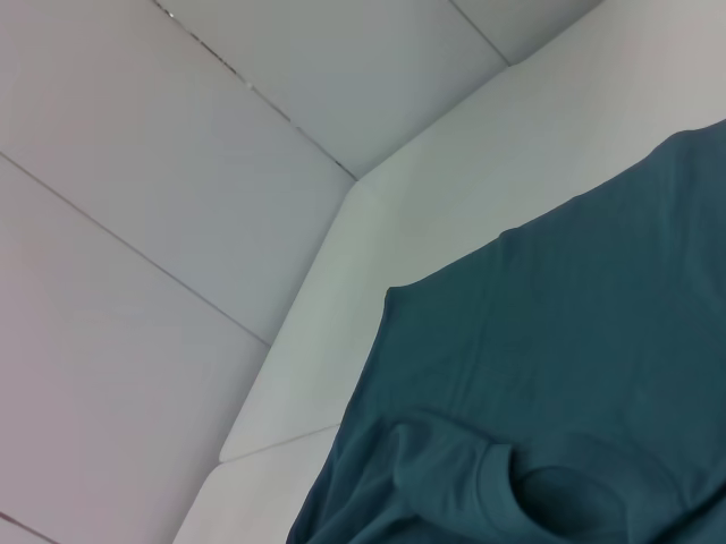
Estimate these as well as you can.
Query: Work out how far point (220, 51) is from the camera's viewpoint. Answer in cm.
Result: Somewhere near 112.7 centimetres.
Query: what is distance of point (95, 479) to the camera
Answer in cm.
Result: The camera is 87.5 centimetres from point (95, 479).
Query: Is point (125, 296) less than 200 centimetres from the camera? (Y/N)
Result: Y
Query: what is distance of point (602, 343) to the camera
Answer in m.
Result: Looks like 0.479 metres.
